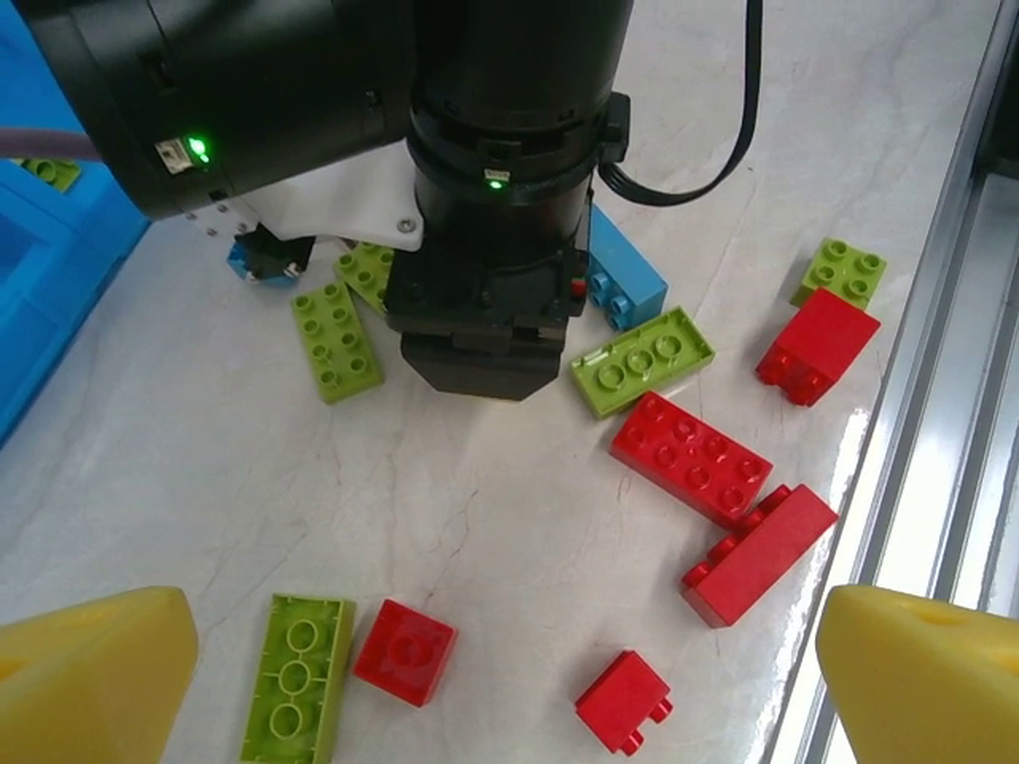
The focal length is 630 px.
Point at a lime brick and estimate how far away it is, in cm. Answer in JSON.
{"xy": [666, 349], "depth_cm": 30.8}
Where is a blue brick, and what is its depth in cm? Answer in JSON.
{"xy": [628, 287], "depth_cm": 29.6}
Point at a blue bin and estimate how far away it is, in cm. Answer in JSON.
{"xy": [66, 242], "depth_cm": 31.1}
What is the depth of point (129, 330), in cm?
35.0
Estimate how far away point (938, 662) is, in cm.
6.9
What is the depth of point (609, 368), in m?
0.305
